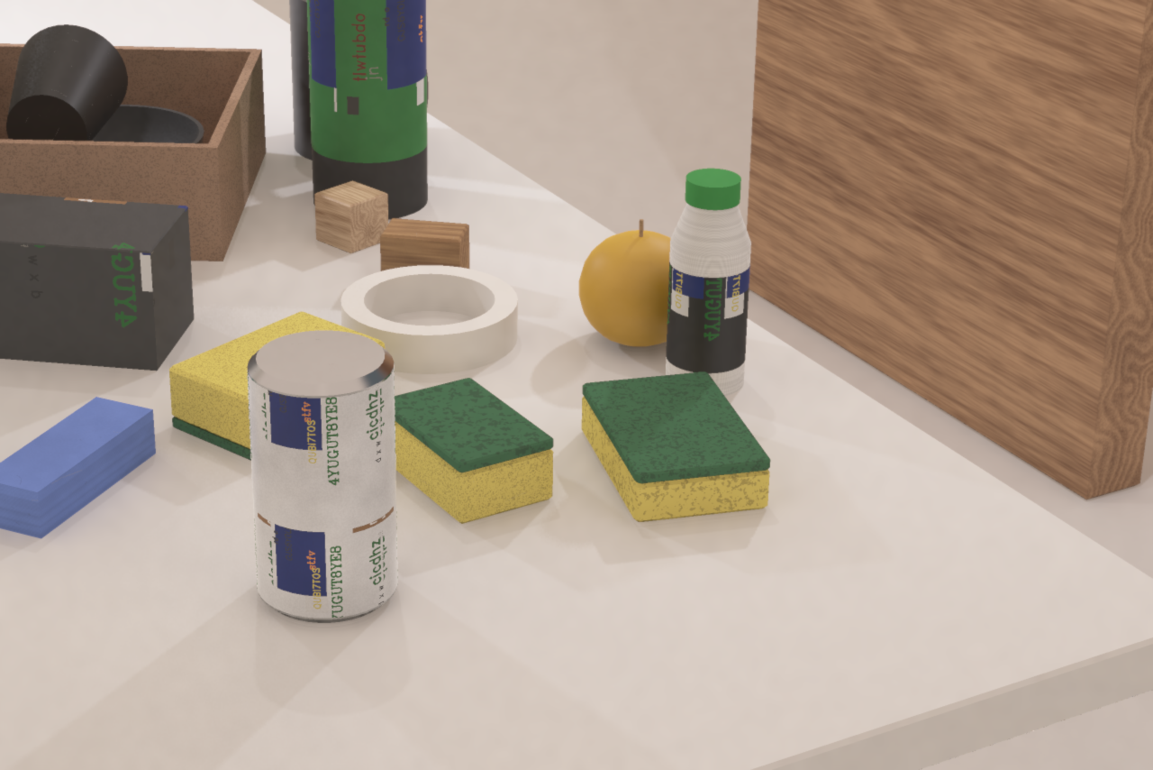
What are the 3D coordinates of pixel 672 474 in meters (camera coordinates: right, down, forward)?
(0.048, 0.045, 1.197)

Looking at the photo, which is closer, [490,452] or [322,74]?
[490,452]

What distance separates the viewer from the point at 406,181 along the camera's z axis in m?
1.57

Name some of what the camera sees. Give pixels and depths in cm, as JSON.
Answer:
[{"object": "block", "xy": [350, 216], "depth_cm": 150.8}]

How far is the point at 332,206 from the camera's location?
1516mm

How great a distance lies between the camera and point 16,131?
151.9 cm

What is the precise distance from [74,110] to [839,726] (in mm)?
709

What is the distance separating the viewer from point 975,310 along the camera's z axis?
2.67 metres

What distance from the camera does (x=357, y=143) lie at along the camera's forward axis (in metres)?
1.55

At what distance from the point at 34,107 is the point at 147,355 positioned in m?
0.24

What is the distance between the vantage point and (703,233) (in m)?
1.30

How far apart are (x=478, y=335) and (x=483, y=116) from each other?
92.38 inches

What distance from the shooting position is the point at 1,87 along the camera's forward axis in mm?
1662

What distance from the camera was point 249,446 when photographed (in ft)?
4.12

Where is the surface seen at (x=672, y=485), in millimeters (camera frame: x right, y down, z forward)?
(48, 50, 1200)

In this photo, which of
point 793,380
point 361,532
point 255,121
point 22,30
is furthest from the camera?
point 22,30

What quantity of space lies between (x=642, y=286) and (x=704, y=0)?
2.98 meters

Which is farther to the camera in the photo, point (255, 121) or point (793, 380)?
point (255, 121)
